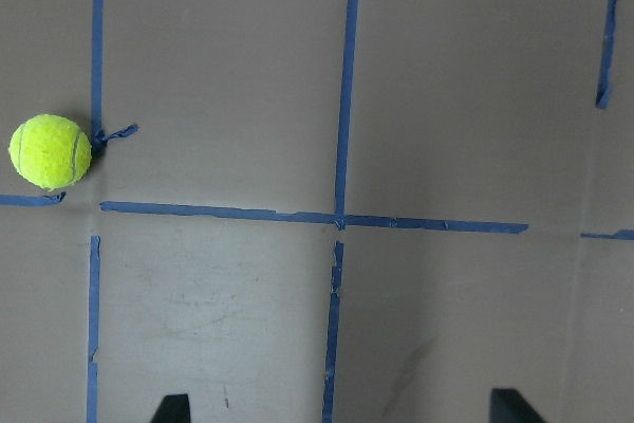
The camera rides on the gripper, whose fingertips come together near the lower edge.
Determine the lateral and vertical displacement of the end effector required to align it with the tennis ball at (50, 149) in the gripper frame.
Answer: To center the tennis ball at (50, 149) on the tool axis, the gripper moves 0.226 metres left and 0.095 metres up.
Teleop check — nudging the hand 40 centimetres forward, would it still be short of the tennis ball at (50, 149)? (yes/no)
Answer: no
